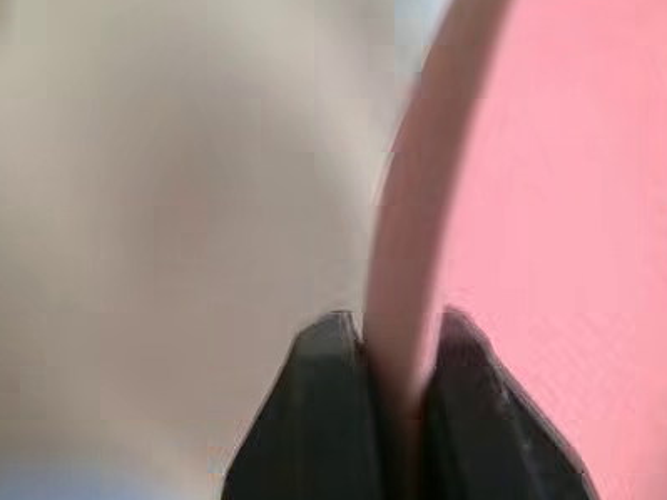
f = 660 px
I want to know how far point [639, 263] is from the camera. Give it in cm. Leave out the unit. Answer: 18.3
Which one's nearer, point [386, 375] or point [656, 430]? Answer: point [386, 375]
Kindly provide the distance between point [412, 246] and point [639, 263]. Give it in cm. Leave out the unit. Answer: 13.2
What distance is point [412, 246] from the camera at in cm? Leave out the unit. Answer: 7.4
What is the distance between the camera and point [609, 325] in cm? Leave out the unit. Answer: 16.9
